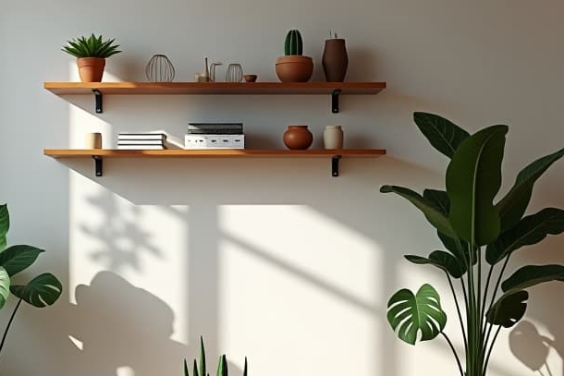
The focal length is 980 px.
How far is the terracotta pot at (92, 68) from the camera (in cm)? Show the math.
Endpoints: (76, 65), (105, 65)
Actual size ≈ 14.6 cm
Size in the image = 105 - 76 = 29 px
Distance from the camera = focal length * actual size / size in the image = 980 * 14.6 / 29 = 493.4 cm
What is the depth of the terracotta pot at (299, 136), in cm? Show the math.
Endpoints: (282, 138), (313, 138)
Actual size ≈ 15.4 cm
Size in the image = 313 - 282 = 31 px
Distance from the camera = focal length * actual size / size in the image = 980 * 15.4 / 31 = 486.8 cm
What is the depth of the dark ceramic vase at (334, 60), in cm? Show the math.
Endpoints: (334, 37), (334, 83)
Actual size ≈ 23.1 cm
Size in the image = 83 - 37 = 46 px
Distance from the camera = focal length * actual size / size in the image = 980 * 23.1 / 46 = 492.1 cm
